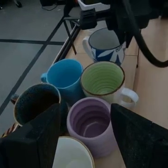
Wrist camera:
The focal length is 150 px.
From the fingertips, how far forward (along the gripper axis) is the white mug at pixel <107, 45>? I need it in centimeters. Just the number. 26
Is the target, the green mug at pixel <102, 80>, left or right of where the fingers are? right
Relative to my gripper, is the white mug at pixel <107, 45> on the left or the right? right
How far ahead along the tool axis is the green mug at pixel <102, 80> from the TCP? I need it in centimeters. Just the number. 22
